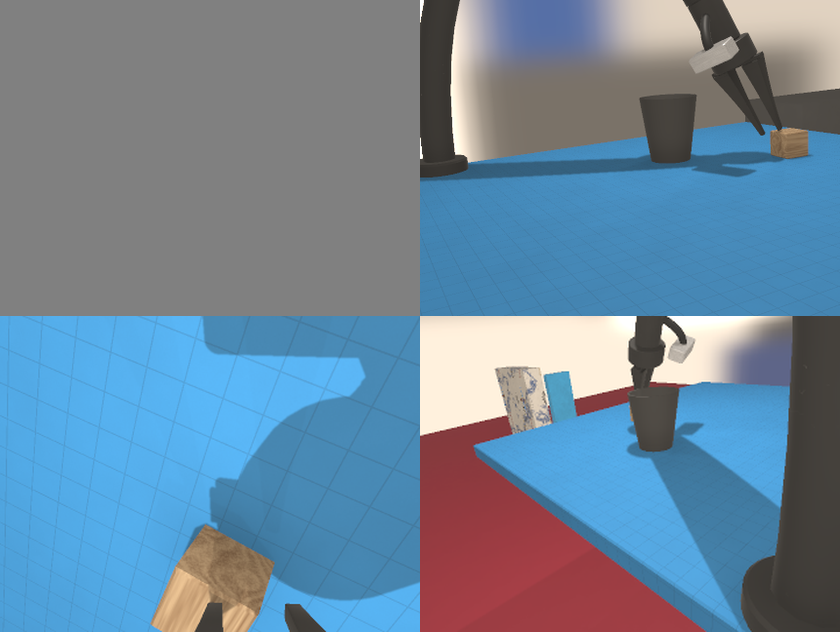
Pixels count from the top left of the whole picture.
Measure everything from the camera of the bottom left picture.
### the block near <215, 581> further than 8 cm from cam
Yes.

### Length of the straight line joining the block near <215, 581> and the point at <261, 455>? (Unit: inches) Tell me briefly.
Going straight from the block near <215, 581> to the point at <261, 455> covers 2.3 in.

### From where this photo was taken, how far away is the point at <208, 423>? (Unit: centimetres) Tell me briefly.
The depth of the point at <208, 423> is 16.3 cm.

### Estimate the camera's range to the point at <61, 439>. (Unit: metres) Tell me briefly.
From the lens, the point at <61, 439> is about 0.196 m away.

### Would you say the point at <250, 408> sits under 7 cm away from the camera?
No.

